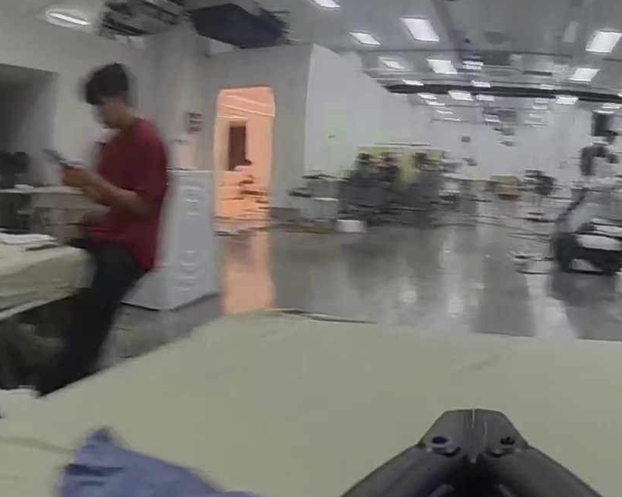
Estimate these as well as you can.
Query: Would you say point column 617, row 345 sits under 20 inches away from the camera?
Result: No
Query: How far from the camera would you say point column 425, row 307 is in inches? Answer in a sentence.
Result: Its depth is about 113.3 inches.
Query: Can you tell how far point column 290, row 396 is from the camera in inches? Tell me briefly.
Result: Approximately 30.1 inches.
Query: In terms of depth, which comes first from the camera: point column 374, row 411 or point column 395, row 297? Answer in a sentence.
Result: Point column 374, row 411 is closer.
Query: From where this photo was taken, how far away is point column 593, row 429 in inches? Answer in a sentence.
Result: It's 21.1 inches away.
Query: What's the distance from my viewpoint to point column 530, row 130 in inches? Tell me briefly.
Result: 257.6 inches, roughly.
Query: distance point column 290, row 396 and point column 530, row 130
(in inches) Tell me briefly.
Result: Looks like 284.7 inches.
